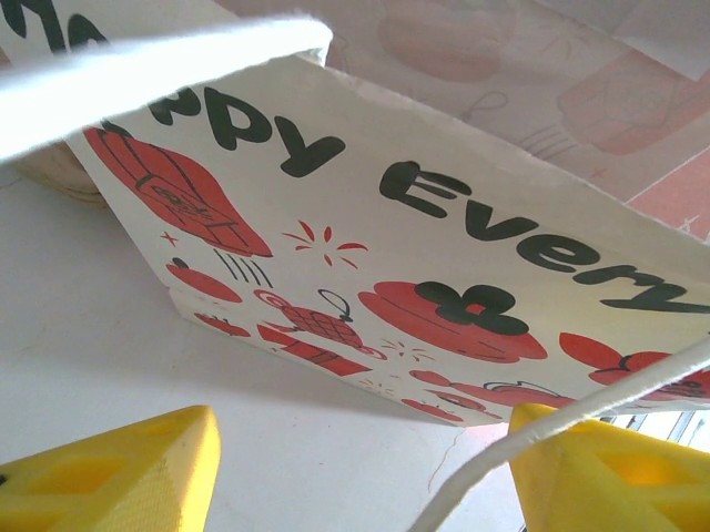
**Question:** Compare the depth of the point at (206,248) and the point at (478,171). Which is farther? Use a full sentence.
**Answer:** In this photo, of the point at (206,248) and the point at (478,171), the more distant one is the point at (206,248).

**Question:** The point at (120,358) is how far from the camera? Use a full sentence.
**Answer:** Relative to the camera, the point at (120,358) sits at a depth of 27.6 centimeters.

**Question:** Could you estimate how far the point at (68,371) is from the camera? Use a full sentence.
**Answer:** The camera's distance to the point at (68,371) comes out to 26.7 centimeters.

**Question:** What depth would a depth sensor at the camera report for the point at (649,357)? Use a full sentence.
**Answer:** The depth of the point at (649,357) is 10.8 centimeters.

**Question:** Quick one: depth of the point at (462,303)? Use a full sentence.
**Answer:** In this image, the depth of the point at (462,303) is roughly 12.0 centimeters.

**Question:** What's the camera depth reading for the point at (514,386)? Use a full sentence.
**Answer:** The point at (514,386) is at a depth of 16.8 centimeters.

